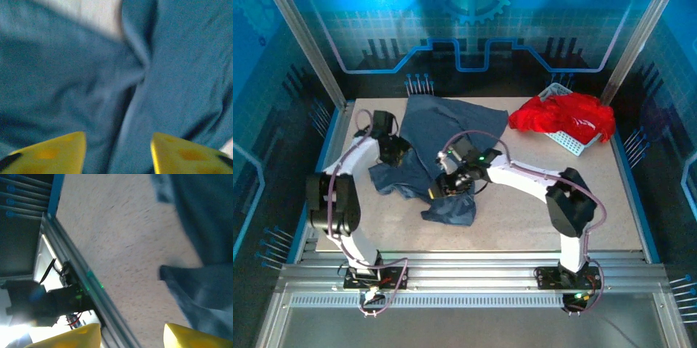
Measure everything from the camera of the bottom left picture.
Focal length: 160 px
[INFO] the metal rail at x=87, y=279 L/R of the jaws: left
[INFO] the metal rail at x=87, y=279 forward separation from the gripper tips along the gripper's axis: 25.5 cm
